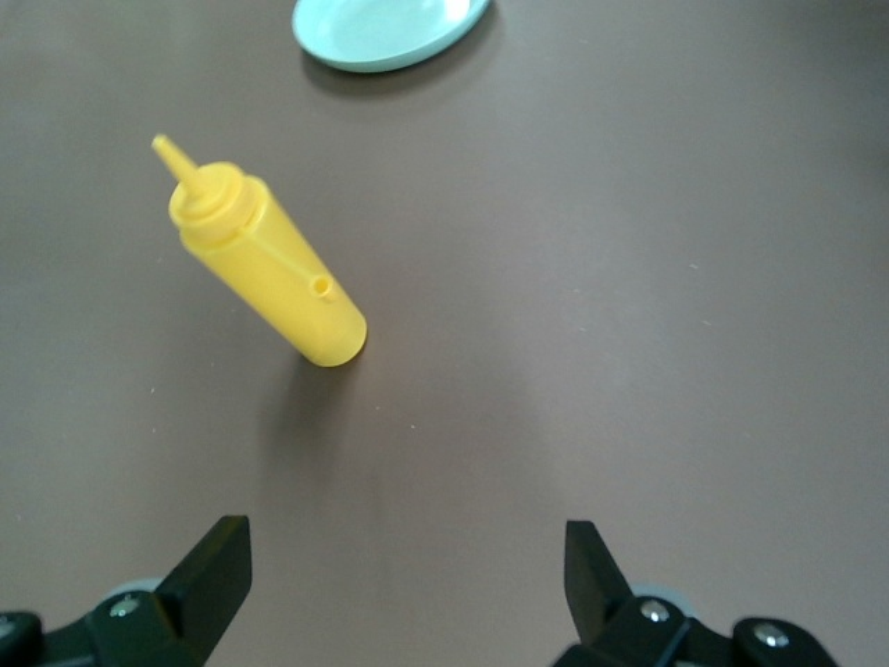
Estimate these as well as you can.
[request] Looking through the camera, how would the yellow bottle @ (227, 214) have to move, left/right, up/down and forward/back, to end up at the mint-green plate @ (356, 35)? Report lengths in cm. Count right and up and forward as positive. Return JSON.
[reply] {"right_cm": 0.9, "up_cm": 23.7, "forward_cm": 27.9}
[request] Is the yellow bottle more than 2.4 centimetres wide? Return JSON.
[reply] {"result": true}
